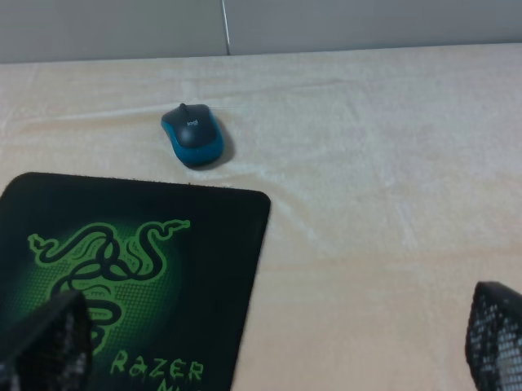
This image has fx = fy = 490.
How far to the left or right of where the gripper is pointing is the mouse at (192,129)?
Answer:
left: 72mm
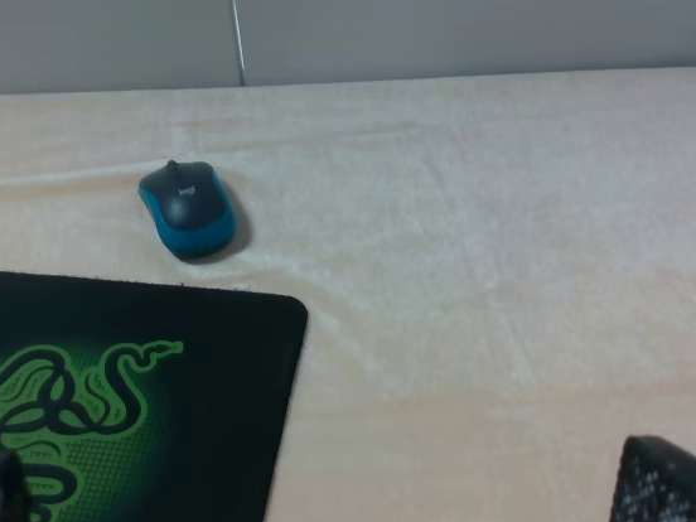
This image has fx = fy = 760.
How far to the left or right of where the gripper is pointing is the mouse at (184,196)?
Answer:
left: 74mm
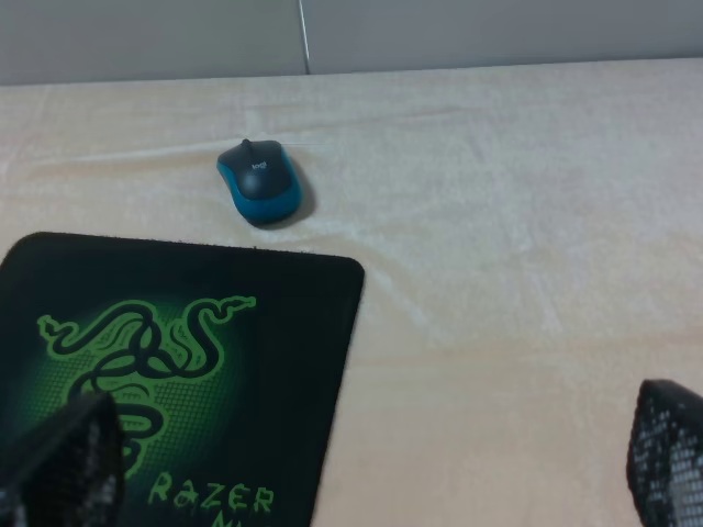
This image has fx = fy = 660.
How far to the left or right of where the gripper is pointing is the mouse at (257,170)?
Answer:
left: 74mm
